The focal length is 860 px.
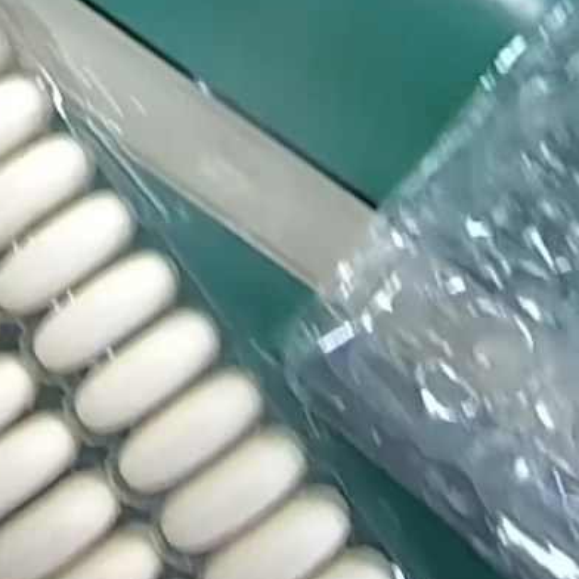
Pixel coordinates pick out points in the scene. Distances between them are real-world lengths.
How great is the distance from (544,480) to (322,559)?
94 mm

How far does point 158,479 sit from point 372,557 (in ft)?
0.312

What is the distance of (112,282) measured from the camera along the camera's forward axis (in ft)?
1.170

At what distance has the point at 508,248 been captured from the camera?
0.365 m

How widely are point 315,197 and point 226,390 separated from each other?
3.67 inches

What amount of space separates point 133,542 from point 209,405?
69 millimetres

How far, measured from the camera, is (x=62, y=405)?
36.1cm

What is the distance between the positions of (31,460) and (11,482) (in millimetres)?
13

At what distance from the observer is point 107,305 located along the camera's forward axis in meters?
0.356

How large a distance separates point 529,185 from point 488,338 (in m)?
0.066

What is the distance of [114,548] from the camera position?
0.369m

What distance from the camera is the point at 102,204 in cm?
35.8

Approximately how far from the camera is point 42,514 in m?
0.368

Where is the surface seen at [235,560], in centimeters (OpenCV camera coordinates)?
(-2.3, 11.4, 36.6)

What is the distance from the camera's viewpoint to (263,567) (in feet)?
1.181

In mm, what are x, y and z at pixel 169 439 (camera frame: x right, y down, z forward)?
(-51, 63, 363)

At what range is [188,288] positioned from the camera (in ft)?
1.182

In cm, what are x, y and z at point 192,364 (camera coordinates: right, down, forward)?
(-4.1, 3.1, 35.8)
